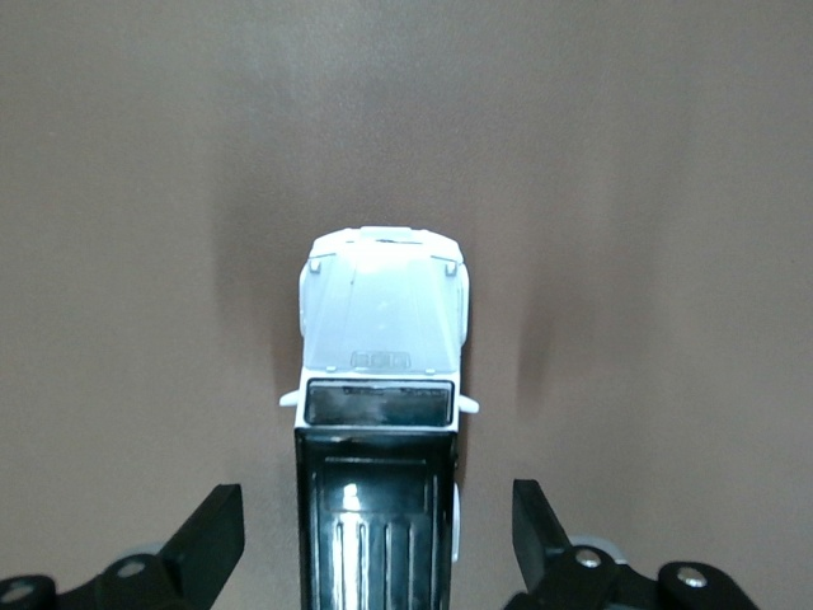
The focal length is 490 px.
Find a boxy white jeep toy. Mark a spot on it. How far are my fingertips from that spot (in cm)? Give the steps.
Where the fingertips would meet: at (379, 496), depth ≈ 16.4 cm
Boxy white jeep toy: at (381, 420), depth ≈ 13.1 cm
Ahead = object depth - fingertip depth = 13.1 - 16.4 = -3.3 cm
Right of the fingertips ≈ 0.3 cm
Down from the fingertips ≈ -3.3 cm
Distance = √(ahead² + right² + down²) = √((-3.3)² + 0.3² + (-3.3)²) = 4.7 cm
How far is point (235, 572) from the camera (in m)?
0.19
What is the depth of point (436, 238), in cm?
15.0
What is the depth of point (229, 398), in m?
0.18
